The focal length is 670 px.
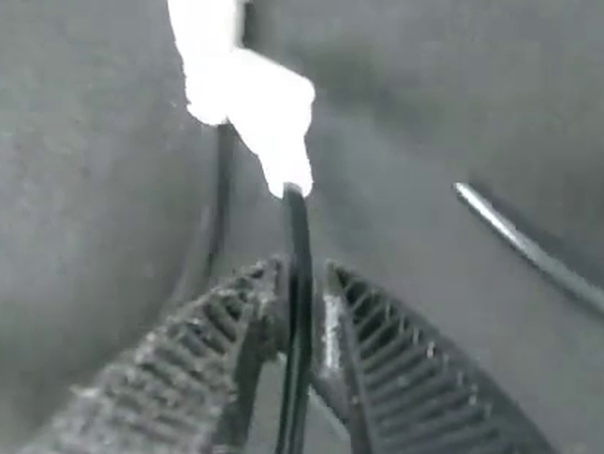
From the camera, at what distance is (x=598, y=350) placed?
19.3 centimetres

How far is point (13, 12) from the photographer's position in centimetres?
19.8

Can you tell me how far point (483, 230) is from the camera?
0.190 m

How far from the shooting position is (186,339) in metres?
0.106

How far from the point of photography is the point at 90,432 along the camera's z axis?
8.8 cm

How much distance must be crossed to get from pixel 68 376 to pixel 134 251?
0.161ft

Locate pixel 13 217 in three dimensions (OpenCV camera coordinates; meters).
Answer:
(-0.089, -0.003, 0.215)

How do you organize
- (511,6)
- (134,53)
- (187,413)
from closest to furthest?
(187,413)
(511,6)
(134,53)

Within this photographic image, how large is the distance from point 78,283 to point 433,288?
0.361 ft

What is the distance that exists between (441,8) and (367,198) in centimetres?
5.7

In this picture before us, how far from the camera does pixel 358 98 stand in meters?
0.186

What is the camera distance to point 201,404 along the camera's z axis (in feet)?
0.305

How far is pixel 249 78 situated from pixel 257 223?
0.172ft

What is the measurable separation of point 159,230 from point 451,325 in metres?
0.092

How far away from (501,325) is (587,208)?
42 millimetres

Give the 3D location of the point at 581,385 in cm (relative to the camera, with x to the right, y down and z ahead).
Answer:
(8.2, 4.6, 19.7)

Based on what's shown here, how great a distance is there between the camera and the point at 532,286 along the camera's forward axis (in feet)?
0.630

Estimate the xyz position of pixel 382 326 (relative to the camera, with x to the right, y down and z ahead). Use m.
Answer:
(0.014, 0.017, 0.113)

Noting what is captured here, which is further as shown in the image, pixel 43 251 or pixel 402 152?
pixel 43 251

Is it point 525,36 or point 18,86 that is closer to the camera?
point 525,36

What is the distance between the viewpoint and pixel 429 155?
187 millimetres

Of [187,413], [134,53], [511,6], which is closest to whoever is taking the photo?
[187,413]
